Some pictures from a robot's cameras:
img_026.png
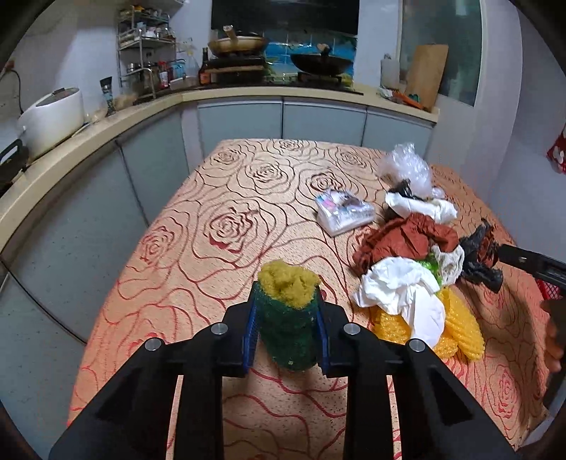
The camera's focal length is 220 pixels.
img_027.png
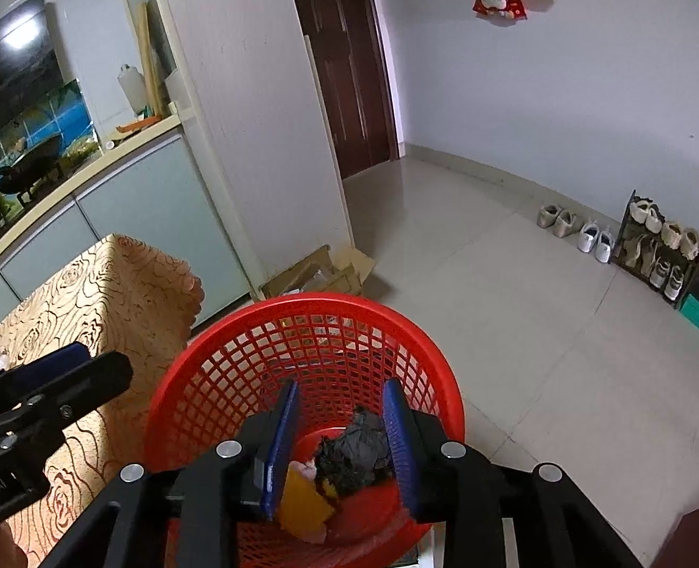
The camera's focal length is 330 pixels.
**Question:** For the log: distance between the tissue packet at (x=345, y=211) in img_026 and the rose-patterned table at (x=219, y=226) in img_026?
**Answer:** Somewhere around 15.1 cm.

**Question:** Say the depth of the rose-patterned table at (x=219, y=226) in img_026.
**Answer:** Estimated at 25.8 cm.

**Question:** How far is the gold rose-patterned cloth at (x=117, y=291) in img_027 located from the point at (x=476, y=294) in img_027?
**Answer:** 106.4 cm or so.

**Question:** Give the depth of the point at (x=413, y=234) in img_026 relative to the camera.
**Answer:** Roughly 17.6 cm from the viewpoint.

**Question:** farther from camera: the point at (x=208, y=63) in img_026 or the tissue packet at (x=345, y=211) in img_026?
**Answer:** I'd go with the point at (x=208, y=63) in img_026.

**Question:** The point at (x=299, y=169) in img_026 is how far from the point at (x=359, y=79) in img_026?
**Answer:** Around 124.1 cm, point to point.

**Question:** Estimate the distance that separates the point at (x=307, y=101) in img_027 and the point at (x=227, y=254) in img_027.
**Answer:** Looks like 61.3 cm.

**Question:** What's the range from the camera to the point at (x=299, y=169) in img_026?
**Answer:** The depth is 37.4 cm.

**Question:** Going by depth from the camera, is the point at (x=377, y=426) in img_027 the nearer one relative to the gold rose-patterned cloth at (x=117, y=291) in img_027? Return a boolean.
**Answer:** true

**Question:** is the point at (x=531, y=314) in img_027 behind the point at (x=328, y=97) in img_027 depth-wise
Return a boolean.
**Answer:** false

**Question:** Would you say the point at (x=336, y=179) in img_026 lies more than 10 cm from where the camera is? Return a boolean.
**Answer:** true

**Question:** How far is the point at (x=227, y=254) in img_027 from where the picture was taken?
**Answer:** Depth: 110.4 cm.

